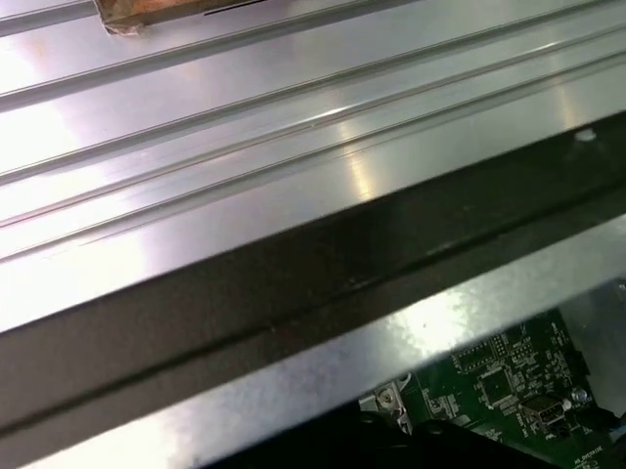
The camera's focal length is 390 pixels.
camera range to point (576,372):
206 millimetres.
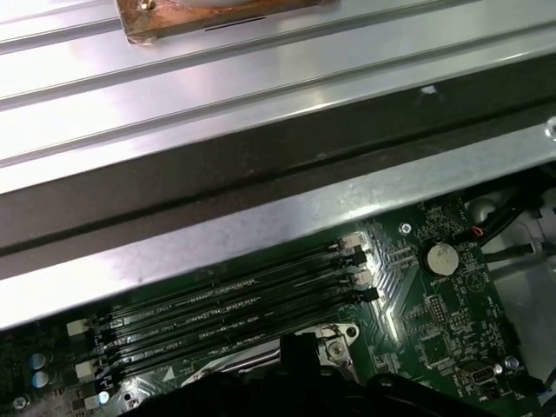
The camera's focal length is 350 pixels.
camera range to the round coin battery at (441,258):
205 millimetres.
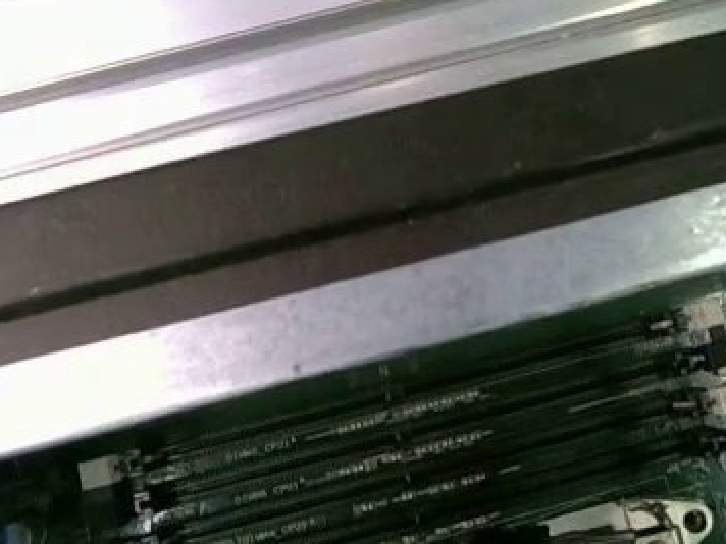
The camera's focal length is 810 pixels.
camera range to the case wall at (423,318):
61 millimetres.
